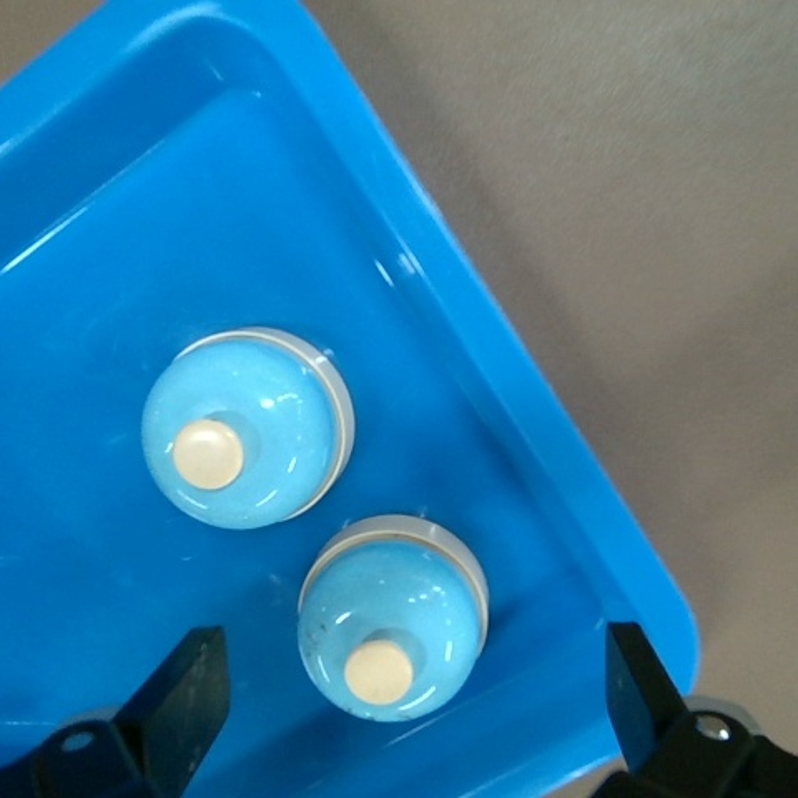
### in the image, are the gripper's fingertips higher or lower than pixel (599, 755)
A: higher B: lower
A

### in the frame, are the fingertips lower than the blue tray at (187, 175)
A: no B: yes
B

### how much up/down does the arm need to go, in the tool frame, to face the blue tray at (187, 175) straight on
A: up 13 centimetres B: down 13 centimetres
A

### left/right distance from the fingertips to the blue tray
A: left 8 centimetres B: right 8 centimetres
A

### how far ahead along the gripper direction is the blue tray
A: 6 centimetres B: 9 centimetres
A

